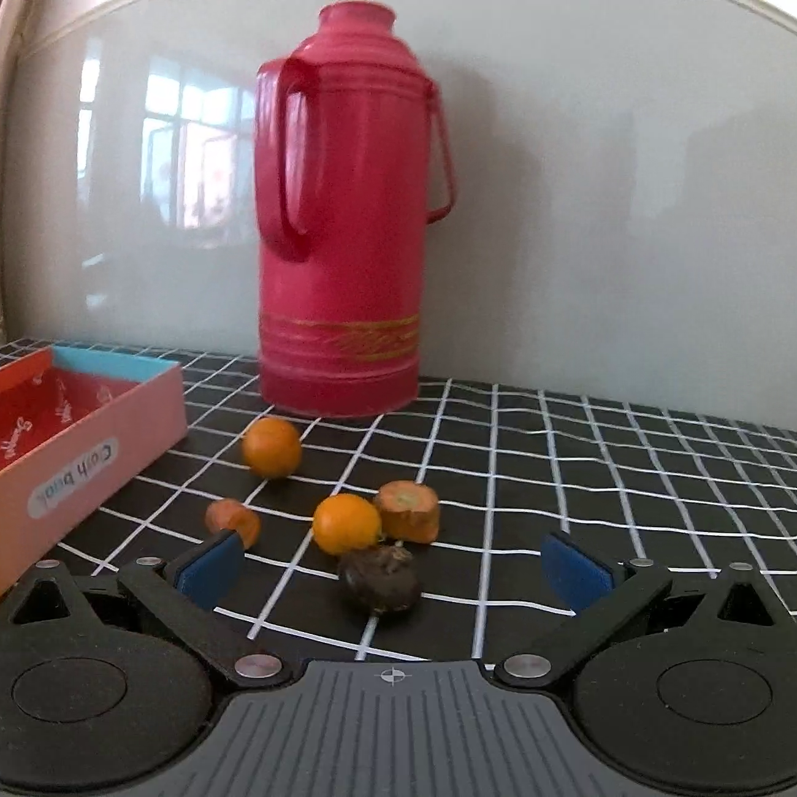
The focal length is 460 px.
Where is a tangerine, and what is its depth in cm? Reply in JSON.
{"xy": [272, 444], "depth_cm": 26.4}
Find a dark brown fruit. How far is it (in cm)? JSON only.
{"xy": [378, 579], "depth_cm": 18.3}
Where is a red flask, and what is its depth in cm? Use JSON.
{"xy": [347, 109], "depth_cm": 27.0}
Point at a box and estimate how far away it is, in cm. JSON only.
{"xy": [85, 400], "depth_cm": 33.7}
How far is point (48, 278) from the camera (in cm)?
55.4
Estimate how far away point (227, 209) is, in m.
0.467
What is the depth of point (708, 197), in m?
0.350
